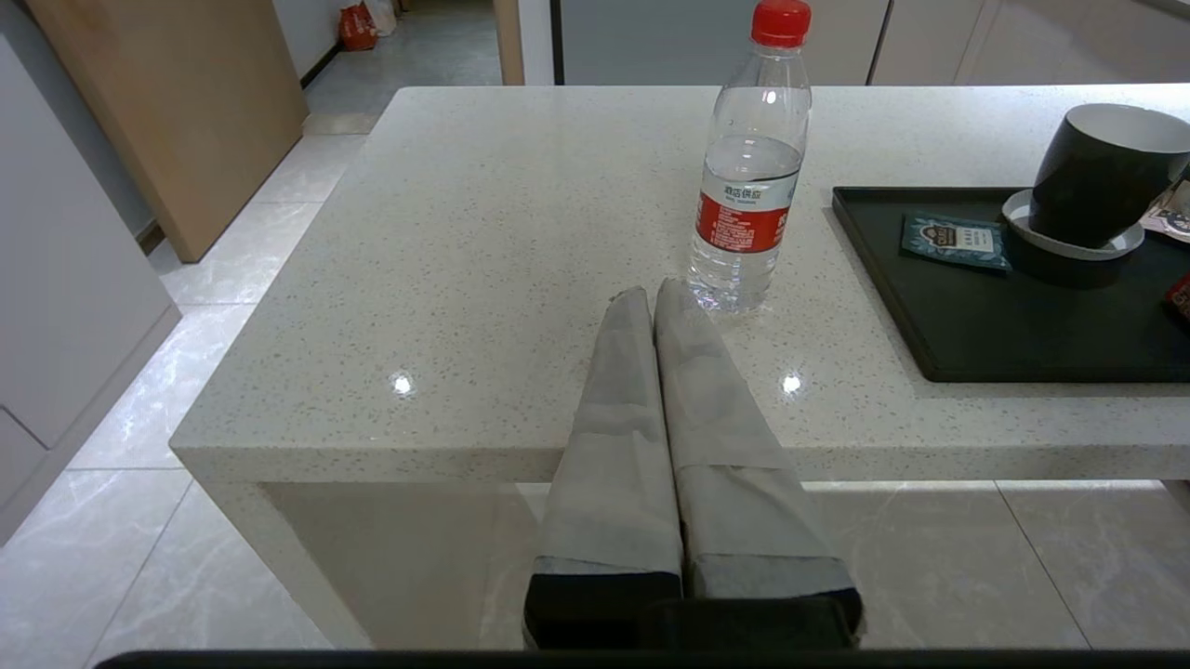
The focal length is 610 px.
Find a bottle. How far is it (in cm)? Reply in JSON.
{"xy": [762, 105], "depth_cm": 36.6}
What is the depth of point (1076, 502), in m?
1.234
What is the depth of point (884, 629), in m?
1.081
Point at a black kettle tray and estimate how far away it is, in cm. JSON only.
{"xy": [993, 328], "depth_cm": 44.7}
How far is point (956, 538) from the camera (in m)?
1.188
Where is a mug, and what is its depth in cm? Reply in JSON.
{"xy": [1117, 156], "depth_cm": 44.6}
